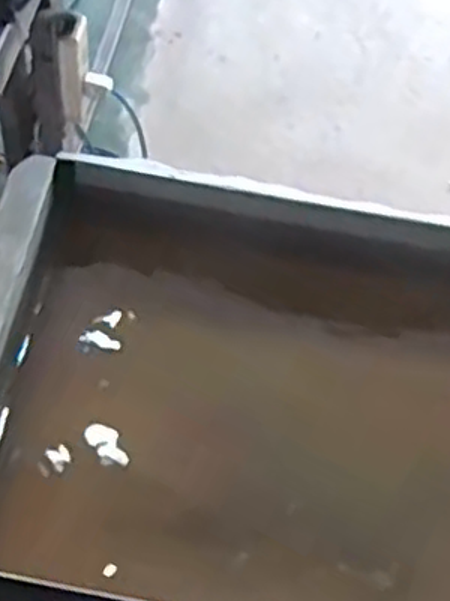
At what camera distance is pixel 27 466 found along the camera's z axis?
0.92 meters

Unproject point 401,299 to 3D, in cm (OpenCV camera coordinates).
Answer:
(19.8, -0.1, 103.2)

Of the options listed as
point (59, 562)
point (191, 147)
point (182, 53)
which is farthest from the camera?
point (182, 53)

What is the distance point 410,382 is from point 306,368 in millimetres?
126

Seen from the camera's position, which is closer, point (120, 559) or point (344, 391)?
point (120, 559)

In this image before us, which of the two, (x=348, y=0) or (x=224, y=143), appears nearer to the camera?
(x=224, y=143)

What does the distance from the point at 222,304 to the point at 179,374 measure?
91 mm

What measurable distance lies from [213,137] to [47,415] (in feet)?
3.87

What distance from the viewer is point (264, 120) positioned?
2.03 m

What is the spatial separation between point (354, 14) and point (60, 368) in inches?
66.14

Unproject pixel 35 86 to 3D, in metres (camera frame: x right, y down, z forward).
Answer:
(-0.287, -0.323, 1.353)

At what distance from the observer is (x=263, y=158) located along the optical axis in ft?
6.47

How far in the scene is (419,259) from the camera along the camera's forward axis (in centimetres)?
101.3

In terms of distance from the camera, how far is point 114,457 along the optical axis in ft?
2.88

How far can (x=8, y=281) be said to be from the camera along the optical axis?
841mm

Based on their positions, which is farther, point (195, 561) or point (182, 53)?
point (182, 53)

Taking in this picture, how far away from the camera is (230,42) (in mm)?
2216

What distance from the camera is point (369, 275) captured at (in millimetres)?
1018

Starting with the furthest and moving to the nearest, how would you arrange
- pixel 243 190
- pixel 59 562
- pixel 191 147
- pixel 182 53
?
pixel 182 53 > pixel 191 147 > pixel 243 190 > pixel 59 562

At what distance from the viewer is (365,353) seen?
40.88 inches

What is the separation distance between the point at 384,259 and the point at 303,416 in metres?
0.20

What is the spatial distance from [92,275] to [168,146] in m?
1.06

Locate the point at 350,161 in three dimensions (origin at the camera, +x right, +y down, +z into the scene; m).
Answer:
(0.276, -0.307, 2.018)
